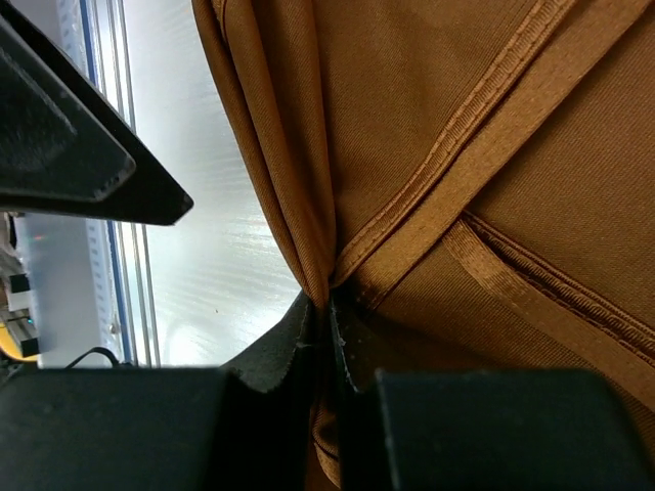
- Quick one: the spot at [136, 48] or the spot at [51, 292], which is farther out from the camera?
= spot at [51, 292]
- What's the camera depth reading for the spot at [595, 116]? [centimetres] Number only.
= 8.4
- I want the one farther from the camera, the spot at [286, 127] or the spot at [150, 97].
= spot at [150, 97]
